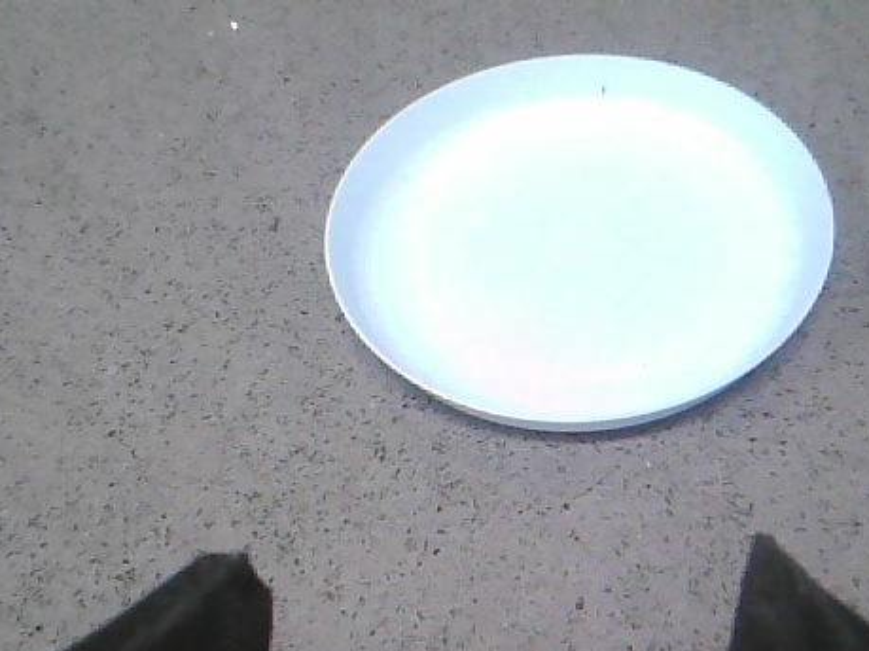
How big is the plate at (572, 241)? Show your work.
Physical size ≈ 18.3 cm
Edges: (326, 243), (832, 243)
Apparent size = 832 - 326 = 506 px
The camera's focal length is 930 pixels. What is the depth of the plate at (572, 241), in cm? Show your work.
Distance from the camera = focal length · physical size / apparent size = 930 · 18.3 / 506 = 33.6 cm
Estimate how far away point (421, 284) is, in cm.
35.6
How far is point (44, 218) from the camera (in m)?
0.393
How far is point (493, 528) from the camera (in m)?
0.295
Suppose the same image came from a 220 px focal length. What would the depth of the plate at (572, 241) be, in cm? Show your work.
Distance from the camera = focal length · physical size / apparent size = 220 · 18.3 / 506 = 8.0 cm
